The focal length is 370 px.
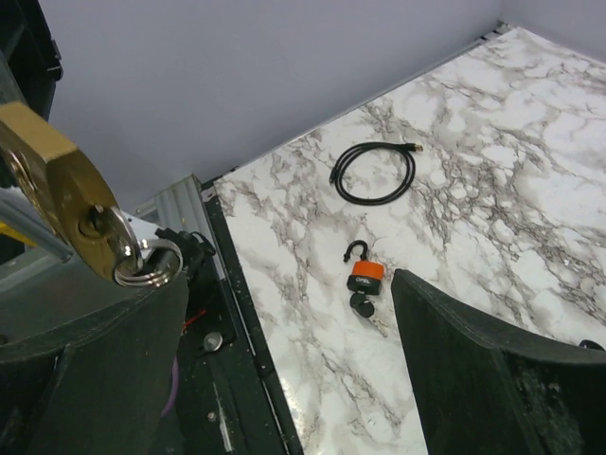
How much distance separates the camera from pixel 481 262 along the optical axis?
1.640 ft

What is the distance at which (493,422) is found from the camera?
2.75 inches

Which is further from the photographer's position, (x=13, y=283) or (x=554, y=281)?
(x=13, y=283)

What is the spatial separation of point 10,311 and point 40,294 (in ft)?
0.211

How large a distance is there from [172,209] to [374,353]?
0.483 meters

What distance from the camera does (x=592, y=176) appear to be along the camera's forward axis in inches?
20.59

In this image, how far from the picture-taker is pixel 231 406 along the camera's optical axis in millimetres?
487

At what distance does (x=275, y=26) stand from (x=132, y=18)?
0.227 metres

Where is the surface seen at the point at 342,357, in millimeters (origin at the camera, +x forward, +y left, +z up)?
(482, -48, -167)

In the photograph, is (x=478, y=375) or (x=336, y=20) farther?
(x=336, y=20)

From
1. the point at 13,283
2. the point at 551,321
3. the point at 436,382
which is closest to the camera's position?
the point at 436,382

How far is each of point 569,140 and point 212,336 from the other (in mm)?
620

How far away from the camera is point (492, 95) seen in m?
0.666

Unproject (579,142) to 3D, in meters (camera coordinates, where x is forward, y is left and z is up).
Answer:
(0.560, -0.417, 0.132)

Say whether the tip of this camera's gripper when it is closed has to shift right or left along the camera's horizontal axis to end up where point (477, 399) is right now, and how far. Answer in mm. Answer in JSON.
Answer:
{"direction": "right", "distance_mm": 42}

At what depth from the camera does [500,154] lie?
58.8 centimetres

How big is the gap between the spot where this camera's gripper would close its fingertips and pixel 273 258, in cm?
45.9

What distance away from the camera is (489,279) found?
1.587 ft

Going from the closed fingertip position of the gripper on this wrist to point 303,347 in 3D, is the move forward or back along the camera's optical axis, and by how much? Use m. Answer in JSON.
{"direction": "forward", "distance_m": 0.357}

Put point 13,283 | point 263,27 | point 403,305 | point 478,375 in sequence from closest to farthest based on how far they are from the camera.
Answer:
point 478,375 < point 403,305 < point 263,27 < point 13,283

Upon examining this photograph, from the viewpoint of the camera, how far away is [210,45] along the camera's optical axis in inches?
24.26

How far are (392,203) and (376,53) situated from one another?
1.142 feet

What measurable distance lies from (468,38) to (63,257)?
0.975 metres

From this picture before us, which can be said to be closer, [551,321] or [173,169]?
[551,321]

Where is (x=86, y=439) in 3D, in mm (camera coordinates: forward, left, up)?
(80, 47, -45)

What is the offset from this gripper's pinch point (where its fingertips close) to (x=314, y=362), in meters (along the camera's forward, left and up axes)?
(0.341, -0.018, -0.156)

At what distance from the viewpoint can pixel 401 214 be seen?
579mm
